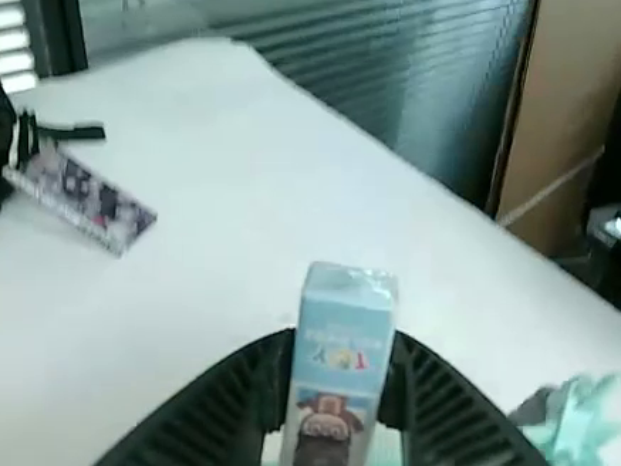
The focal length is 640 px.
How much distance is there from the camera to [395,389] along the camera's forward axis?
0.415ft

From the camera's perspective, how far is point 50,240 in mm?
477

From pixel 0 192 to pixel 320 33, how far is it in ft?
1.642

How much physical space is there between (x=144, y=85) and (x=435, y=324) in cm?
38.2

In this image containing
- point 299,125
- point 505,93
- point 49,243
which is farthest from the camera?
point 505,93

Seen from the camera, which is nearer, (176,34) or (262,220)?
(262,220)

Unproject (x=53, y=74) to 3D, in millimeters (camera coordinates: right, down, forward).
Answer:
(-251, -155, 652)

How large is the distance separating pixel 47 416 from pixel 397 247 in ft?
0.873

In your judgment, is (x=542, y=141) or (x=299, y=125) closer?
(x=299, y=125)

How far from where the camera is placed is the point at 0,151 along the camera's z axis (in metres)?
0.454

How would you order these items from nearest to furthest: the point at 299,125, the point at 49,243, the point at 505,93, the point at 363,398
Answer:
the point at 363,398 → the point at 49,243 → the point at 299,125 → the point at 505,93

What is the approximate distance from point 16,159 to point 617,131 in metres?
1.323

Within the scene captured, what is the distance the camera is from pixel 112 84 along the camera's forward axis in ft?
2.105

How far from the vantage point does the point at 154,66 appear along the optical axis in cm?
67.4

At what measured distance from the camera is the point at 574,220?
148.7 centimetres

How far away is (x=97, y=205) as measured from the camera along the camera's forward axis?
0.489 meters

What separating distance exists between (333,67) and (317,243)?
1.560ft

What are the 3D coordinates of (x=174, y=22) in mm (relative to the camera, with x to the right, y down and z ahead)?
(-148, -230, 717)

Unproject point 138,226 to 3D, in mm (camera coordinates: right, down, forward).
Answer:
(-128, -5, 491)

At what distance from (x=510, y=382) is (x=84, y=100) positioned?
0.457m

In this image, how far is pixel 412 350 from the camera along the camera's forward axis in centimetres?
13.1

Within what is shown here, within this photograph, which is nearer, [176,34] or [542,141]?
[176,34]

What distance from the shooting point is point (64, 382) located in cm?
38.9
